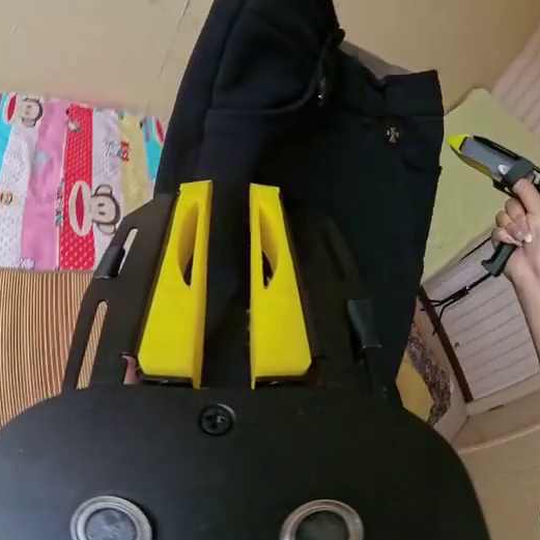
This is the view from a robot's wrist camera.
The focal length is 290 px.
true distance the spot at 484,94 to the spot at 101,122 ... 99.7 inches
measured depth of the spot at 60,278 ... 25.9 inches
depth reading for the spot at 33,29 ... 21.8 inches
